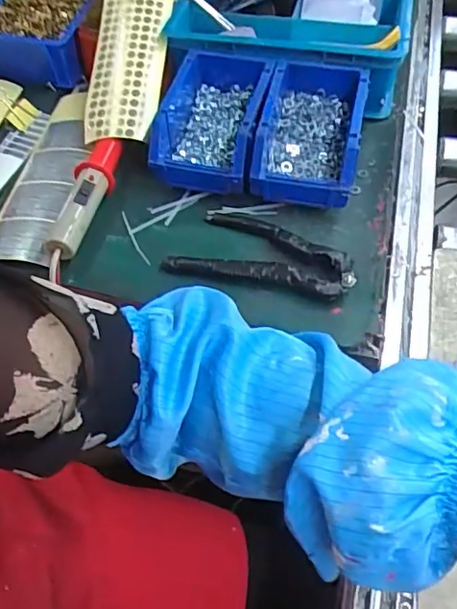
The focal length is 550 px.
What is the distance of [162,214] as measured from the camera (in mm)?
574

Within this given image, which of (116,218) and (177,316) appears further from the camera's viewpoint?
(116,218)

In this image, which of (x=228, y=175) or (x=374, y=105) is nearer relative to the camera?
(x=228, y=175)

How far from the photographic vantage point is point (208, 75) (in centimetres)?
62.8

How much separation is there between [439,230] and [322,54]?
23.5cm

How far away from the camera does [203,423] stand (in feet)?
0.95

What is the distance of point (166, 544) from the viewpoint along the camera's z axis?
565 millimetres

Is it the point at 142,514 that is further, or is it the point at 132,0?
the point at 132,0

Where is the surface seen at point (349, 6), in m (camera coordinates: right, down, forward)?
(0.159, -0.391, 0.713)

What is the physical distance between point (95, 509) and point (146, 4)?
0.59m

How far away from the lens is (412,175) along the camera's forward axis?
0.63 meters

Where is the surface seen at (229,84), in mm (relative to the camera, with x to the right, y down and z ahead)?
(2, -256, 634)

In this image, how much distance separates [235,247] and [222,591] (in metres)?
0.35

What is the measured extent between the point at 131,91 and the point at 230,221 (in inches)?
7.87

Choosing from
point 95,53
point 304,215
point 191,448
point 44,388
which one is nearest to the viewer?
point 44,388

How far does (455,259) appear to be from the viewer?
1.826 feet

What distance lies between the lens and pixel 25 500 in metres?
0.51

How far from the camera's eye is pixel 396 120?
0.65 metres

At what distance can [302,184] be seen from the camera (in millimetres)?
555

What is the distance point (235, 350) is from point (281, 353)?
2.6 centimetres

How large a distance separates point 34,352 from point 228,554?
0.42 metres

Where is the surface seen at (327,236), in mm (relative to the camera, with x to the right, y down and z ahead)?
(100, -68, 550)

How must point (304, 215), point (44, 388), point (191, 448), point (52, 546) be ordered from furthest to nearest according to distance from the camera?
1. point (304, 215)
2. point (52, 546)
3. point (191, 448)
4. point (44, 388)
